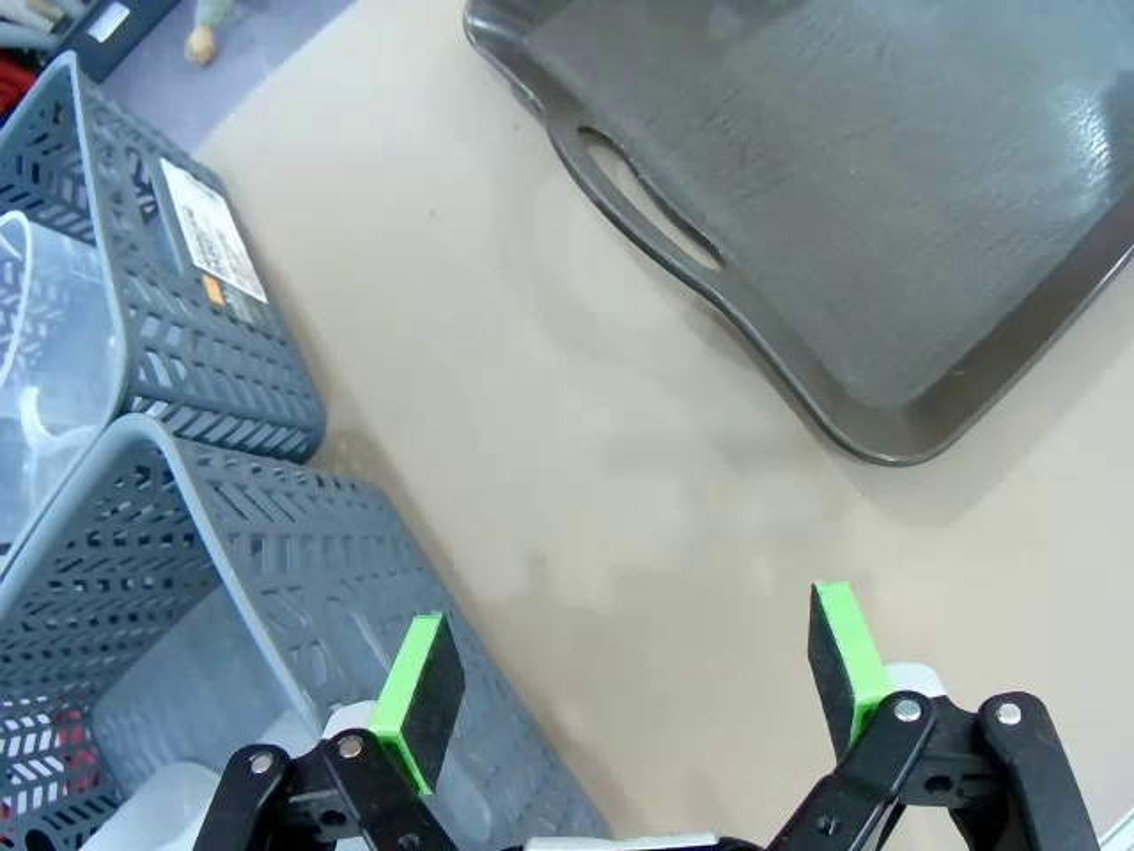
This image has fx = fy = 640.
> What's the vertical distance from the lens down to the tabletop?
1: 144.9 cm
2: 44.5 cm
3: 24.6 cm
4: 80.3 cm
3: 24.6 cm
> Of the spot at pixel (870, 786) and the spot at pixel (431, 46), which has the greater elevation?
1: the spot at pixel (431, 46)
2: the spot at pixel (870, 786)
2: the spot at pixel (870, 786)
